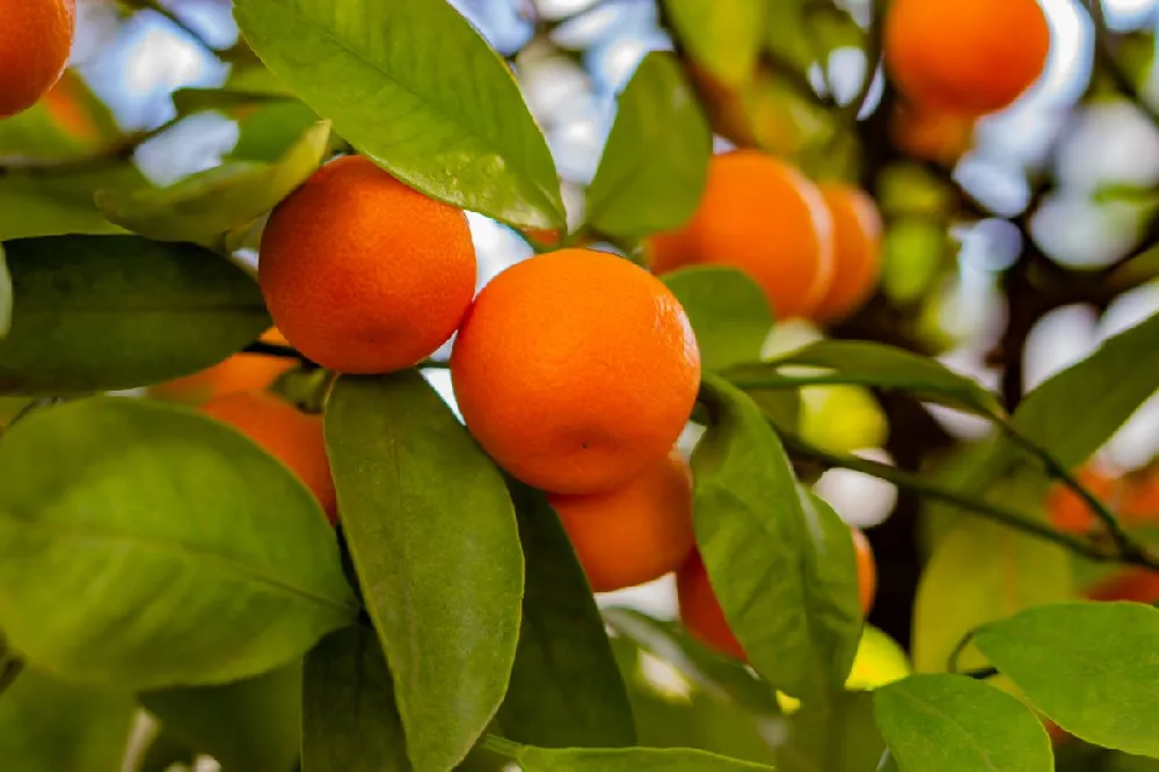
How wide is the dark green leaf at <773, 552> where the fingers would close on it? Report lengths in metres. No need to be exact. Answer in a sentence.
To grasp the dark green leaf at <773, 552>, the gripper must open about 0.03m.
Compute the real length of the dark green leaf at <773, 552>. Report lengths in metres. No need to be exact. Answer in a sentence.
End to end, the dark green leaf at <773, 552> spans about 0.07m.
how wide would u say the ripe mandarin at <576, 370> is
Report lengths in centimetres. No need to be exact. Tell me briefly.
The breadth of the ripe mandarin at <576, 370> is about 5cm.
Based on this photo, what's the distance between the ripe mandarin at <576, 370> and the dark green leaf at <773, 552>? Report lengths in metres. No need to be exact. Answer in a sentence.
A straight line from the ripe mandarin at <576, 370> to the dark green leaf at <773, 552> would be 0.05m long.
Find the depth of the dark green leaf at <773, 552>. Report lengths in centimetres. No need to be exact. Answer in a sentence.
The dark green leaf at <773, 552> lies at roughly 33cm from the camera.
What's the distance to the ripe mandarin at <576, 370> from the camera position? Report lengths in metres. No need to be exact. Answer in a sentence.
Along the camera's viewing axis, the ripe mandarin at <576, 370> is 0.32m out.
